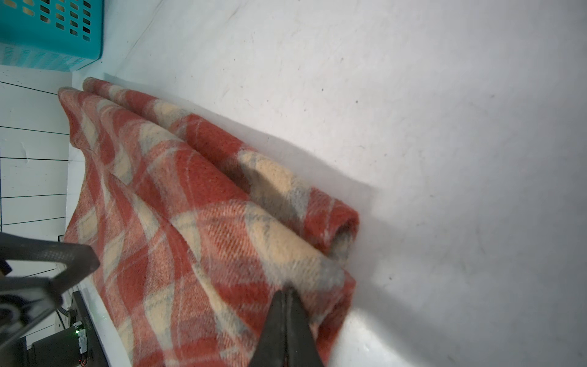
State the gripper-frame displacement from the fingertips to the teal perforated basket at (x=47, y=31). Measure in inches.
left by 12, up by 5 and forward by 10
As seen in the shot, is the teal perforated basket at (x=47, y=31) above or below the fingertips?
above
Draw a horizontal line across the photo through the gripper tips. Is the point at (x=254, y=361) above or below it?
below
